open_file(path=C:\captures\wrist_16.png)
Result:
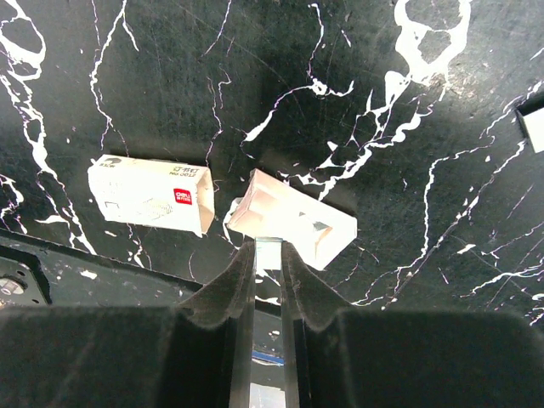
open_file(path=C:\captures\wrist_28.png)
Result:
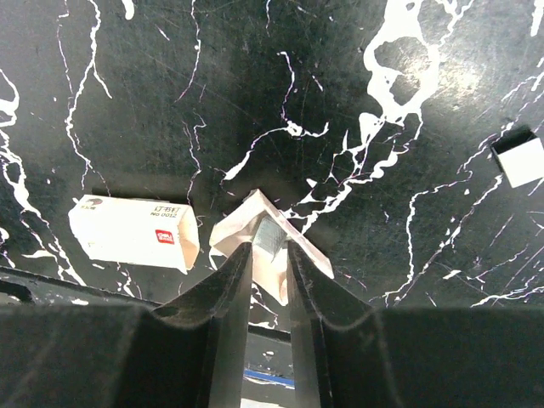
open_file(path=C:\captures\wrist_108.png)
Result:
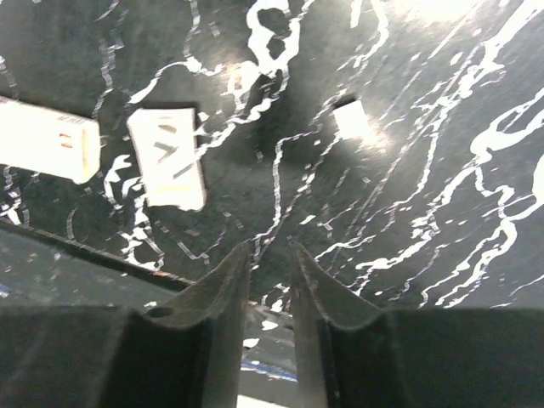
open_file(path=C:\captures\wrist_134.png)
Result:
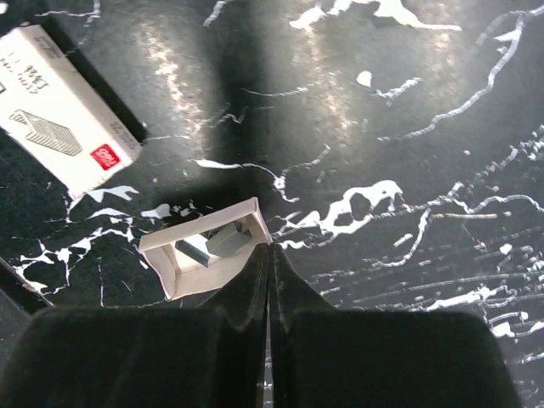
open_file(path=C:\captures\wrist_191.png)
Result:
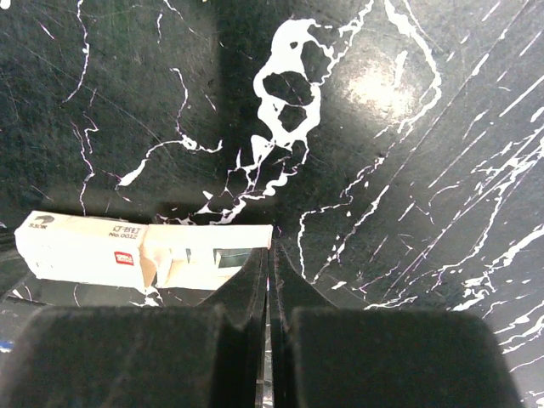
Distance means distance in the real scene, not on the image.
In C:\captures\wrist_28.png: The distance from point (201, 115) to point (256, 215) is 4.9 cm.
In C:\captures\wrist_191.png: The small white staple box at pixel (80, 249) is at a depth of 14.2 cm.
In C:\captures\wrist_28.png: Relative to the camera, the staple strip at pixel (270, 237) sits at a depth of 15.2 cm.
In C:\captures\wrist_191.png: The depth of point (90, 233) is 14.3 cm.
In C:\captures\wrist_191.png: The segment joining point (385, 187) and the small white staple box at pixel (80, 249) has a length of 13.1 cm.
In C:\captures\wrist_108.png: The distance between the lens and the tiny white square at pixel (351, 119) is 16.7 cm.
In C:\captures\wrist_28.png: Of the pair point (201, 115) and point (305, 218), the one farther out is point (305, 218).
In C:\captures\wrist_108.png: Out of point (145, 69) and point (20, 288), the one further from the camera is point (20, 288).
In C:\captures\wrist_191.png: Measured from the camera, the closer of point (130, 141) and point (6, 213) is point (130, 141).
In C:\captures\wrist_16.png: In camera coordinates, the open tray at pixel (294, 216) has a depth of 15.7 cm.
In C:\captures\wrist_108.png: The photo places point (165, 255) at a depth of 23.4 cm.
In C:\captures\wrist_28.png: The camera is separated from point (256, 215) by 14.9 cm.
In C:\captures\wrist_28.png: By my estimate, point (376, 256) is 16.4 cm from the camera.
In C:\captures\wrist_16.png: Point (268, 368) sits 29.0 cm from the camera.
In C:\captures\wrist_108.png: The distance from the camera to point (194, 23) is 15.0 cm.
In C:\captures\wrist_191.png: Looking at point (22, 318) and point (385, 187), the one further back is point (22, 318).
